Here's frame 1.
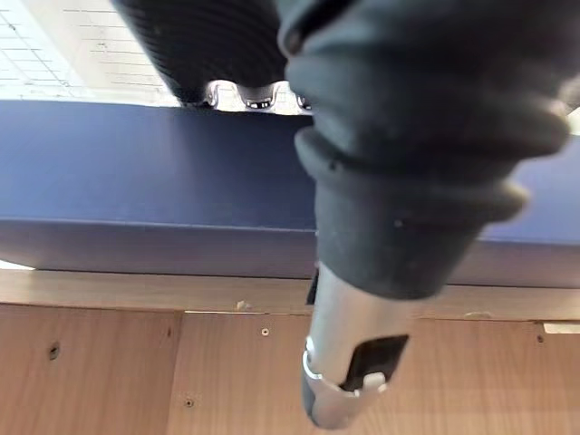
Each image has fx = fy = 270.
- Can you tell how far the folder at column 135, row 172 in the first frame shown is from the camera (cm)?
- 8.4 cm.
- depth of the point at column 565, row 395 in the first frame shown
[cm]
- 37.9 cm.
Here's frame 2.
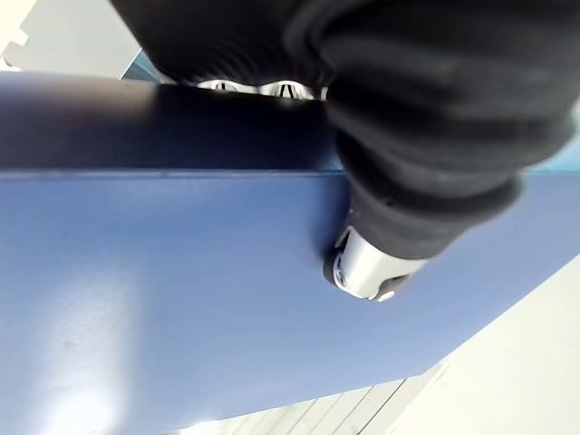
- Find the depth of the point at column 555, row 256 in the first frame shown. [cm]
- 12.2 cm.
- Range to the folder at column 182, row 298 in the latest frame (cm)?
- 9.4 cm.
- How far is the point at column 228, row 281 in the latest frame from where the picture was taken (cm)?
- 9.5 cm.
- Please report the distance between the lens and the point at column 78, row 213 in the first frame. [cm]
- 7.3 cm.
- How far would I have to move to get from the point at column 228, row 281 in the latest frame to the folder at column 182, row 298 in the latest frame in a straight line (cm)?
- 1.7 cm.
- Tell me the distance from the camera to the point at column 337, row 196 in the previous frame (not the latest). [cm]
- 5.1 cm.
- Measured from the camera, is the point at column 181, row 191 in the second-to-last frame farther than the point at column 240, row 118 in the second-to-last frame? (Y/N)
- N.
